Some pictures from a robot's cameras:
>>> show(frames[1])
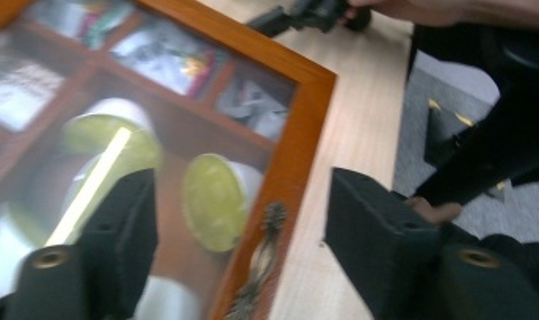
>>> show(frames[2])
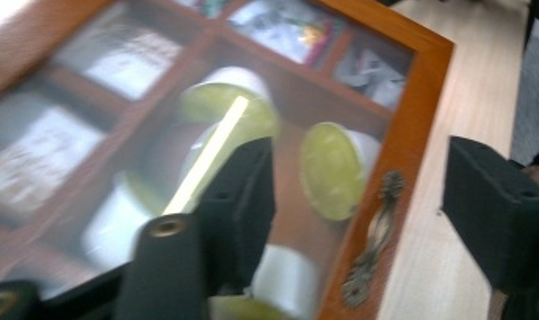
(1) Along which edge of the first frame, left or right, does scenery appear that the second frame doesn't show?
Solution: right
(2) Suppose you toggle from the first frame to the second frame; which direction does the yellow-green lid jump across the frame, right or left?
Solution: right
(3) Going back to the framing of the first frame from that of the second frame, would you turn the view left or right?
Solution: right
